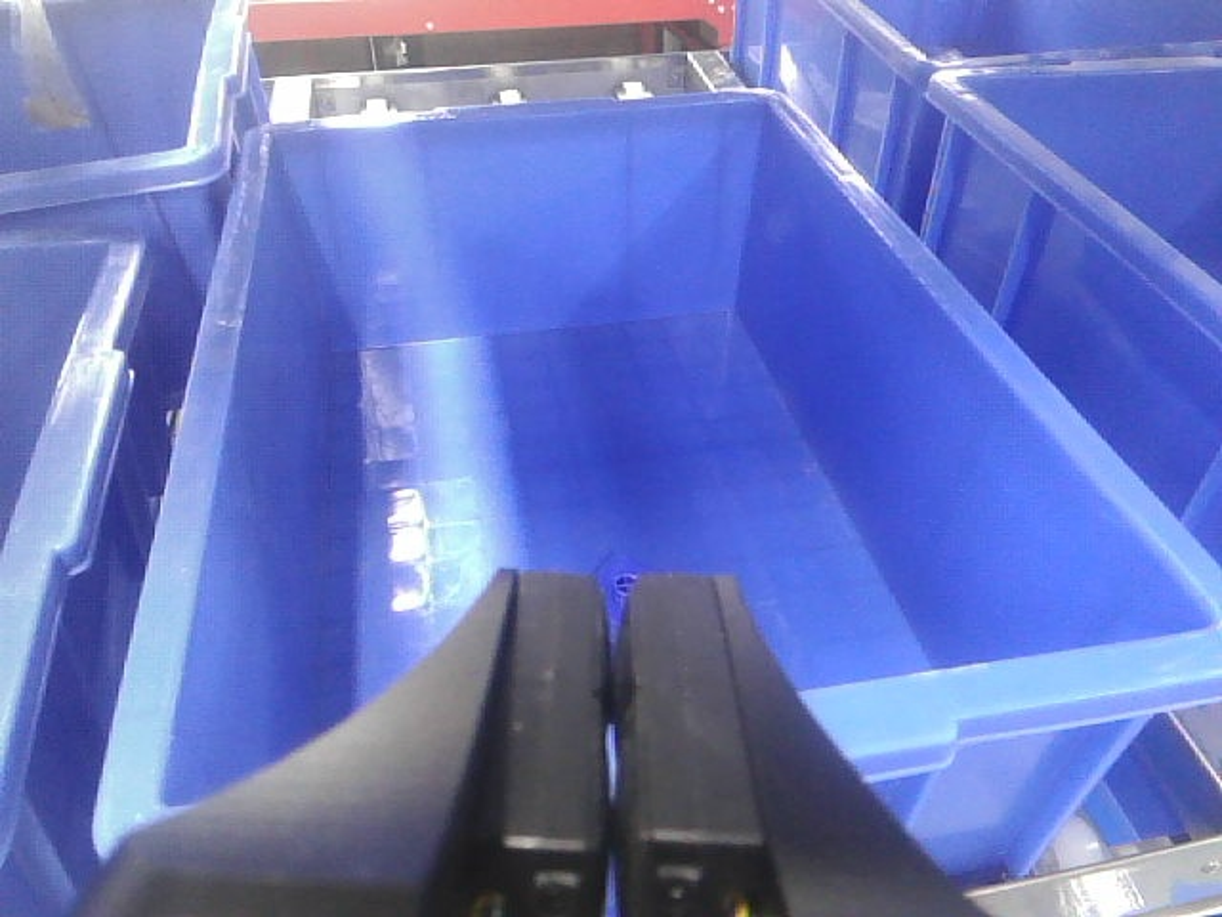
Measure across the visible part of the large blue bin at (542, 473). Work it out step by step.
Real size ≈ 35.7 cm
Endpoints: (173, 463), (1148, 491)
Size in pixels = √((1148 - 173)² + (491 - 463)²) = 975 px
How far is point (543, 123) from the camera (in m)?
0.616
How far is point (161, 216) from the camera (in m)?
0.513
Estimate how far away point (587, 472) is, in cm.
59.3
